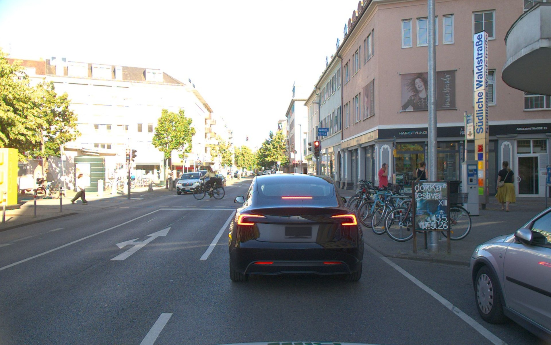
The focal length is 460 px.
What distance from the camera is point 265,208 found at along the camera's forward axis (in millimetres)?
5794

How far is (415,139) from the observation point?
26.8m

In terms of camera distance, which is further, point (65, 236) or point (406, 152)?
point (406, 152)

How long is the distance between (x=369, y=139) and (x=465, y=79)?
22.0 ft

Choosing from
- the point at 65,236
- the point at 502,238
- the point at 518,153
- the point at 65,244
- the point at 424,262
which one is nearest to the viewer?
the point at 502,238

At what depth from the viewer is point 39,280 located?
671cm

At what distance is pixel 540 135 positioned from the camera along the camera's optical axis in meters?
24.7

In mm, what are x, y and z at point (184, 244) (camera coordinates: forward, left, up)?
(9893, 2042, -1511)

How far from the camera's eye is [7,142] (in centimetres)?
2003

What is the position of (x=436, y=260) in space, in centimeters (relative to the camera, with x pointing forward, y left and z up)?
(799, -270, -149)

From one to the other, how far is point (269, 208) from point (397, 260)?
320cm

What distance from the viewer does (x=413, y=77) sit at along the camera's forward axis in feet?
87.9

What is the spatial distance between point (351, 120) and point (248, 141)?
3031cm

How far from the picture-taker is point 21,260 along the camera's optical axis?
27.8 ft

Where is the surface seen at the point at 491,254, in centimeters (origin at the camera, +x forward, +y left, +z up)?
(481, -219, -84)

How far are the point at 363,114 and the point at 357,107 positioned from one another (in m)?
2.89

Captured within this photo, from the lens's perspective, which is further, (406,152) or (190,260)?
(406,152)

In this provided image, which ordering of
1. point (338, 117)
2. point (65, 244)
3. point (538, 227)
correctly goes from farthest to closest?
point (338, 117)
point (65, 244)
point (538, 227)

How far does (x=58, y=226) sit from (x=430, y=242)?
36.4 feet

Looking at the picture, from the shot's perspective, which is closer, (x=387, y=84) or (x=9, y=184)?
(x=9, y=184)

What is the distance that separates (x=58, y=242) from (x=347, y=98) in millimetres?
29526

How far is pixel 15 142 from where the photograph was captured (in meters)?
21.0

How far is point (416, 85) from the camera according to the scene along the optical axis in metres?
26.7
